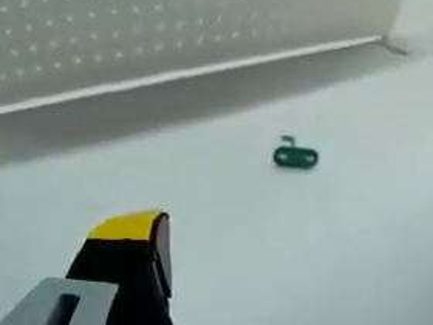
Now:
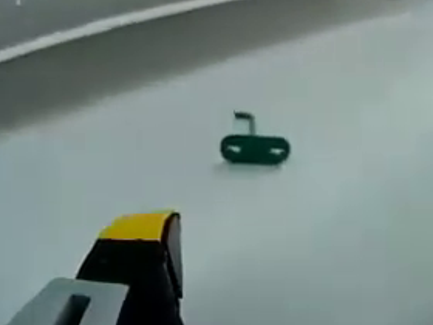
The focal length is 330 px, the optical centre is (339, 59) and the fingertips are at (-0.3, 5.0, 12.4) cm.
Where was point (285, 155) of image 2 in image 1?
[315, 161]
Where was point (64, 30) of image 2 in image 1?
[120, 81]
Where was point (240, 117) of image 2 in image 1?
[285, 139]
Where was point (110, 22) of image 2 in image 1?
[160, 77]
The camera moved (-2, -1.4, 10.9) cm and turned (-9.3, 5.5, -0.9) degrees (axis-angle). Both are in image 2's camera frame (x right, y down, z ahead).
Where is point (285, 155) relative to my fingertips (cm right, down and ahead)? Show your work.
Match in image 1: (315, 161)
Lens distortion: small
Corrected for the turn = (315, 161) rotated by (9.3, -5.5, 0.9) degrees = (283, 105)
Disparity in y = 105 - 155 = -50 px
Pixels from centre = 105 - 59 = 46 px
Depth = (focal length · move down - pixels from centre · move ahead) / disparity = (330 · (-1.4) - 46 · 10.9) / (-50) = (-462 - 501.4) / (-50) = -963.4 / (-50) = 19.3 cm
Right of the camera ≈ -3.3 cm
Down from the camera ≈ 5.8 cm
Offset = (right, down, depth) - fingertips = (-3.3, 5.8, 19.3) - (-0.3, 5.0, 12.4) = (-3.0, 0.8, 6.9) cm
Would closing now pinch that exact spot? no
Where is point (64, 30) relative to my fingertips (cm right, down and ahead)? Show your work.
Match in image 1: (120, 81)
Lens distortion: too large to triangulate
Depth ≈ 21.4 cm
Right of the camera ≈ -24.2 cm
Down from the camera ≈ -2.6 cm
Offset = (right, down, depth) - fingertips = (-24.2, -2.6, 21.4) - (-0.3, 5.0, 12.4) = (-23.9, -7.6, 9.0) cm
Would closing now pinch that exact spot? no
